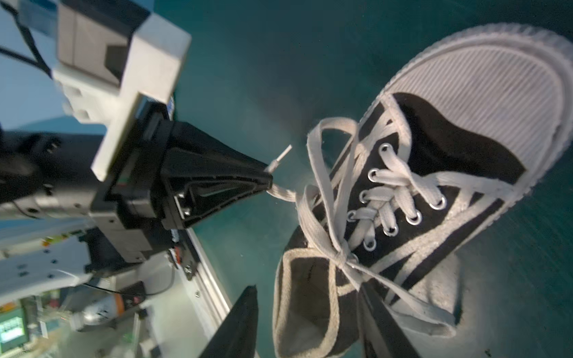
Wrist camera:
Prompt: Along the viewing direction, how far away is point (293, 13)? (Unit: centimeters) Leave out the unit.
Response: 21.9

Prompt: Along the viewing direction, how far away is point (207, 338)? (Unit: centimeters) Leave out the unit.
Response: 48.4

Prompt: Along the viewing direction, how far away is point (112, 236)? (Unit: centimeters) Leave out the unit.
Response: 13.8

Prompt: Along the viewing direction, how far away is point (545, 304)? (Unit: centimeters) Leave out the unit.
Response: 12.7

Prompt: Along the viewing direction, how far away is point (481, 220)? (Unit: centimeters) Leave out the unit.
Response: 11.1

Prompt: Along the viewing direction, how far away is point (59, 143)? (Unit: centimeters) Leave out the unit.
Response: 14.5

